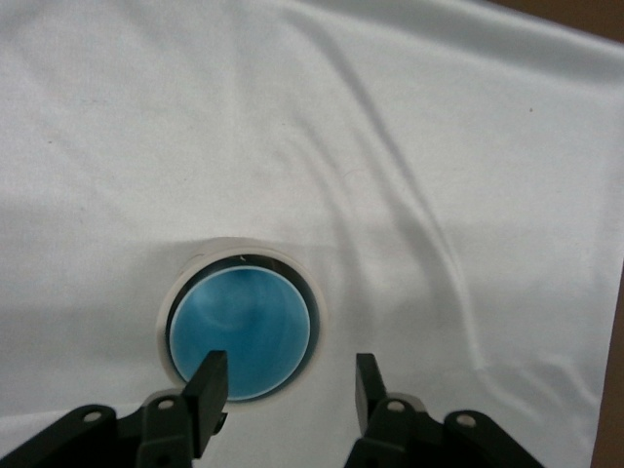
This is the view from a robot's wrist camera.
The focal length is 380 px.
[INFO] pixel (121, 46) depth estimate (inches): 9.8
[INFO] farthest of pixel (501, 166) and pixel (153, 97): pixel (501, 166)
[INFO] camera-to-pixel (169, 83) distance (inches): 10.3
